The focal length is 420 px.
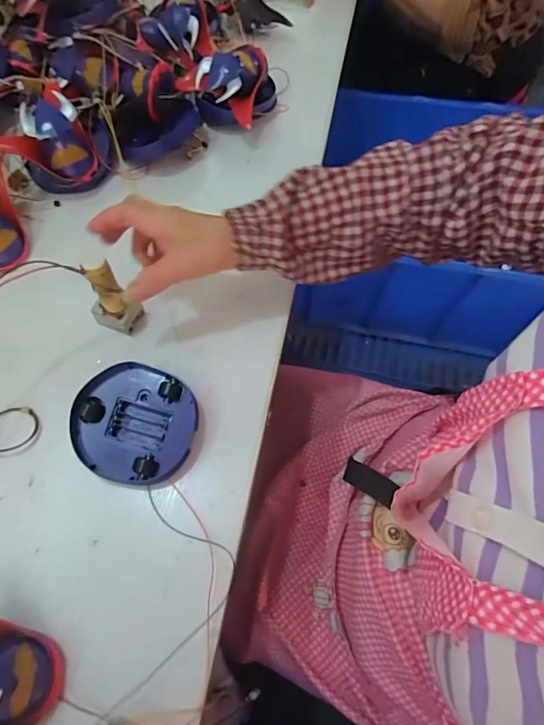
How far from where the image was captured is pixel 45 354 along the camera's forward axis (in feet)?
1.337

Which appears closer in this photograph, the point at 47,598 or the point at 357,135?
the point at 47,598

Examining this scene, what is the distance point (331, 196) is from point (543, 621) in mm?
315

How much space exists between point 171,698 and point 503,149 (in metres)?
0.455

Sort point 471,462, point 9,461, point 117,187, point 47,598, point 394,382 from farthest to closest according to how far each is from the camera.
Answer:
point 394,382 > point 117,187 > point 9,461 > point 47,598 > point 471,462

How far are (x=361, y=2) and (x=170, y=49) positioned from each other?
0.414 metres

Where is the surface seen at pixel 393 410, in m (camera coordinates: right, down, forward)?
(0.149, 0.062, 0.546)

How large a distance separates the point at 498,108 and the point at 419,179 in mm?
651

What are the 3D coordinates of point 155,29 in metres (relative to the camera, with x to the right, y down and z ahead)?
(-0.154, -0.426, 0.537)

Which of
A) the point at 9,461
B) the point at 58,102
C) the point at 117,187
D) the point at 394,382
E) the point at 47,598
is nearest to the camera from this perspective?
the point at 47,598

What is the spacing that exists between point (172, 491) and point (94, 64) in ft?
1.756

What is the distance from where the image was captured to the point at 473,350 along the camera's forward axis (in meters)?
0.838

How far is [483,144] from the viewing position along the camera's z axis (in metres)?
0.343

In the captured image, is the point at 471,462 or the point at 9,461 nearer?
the point at 471,462

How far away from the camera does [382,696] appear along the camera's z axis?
1.287ft

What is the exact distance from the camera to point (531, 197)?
1.032 ft

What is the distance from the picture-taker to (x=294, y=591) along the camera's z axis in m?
0.470

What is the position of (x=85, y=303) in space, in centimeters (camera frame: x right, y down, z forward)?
(-20.2, -6.2, 43.1)

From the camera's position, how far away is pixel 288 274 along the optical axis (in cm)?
38.6

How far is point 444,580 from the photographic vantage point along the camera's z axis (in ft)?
0.842

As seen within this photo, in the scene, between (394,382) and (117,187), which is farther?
(394,382)

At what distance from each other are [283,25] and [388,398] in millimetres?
573

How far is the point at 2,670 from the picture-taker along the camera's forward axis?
9.92 inches
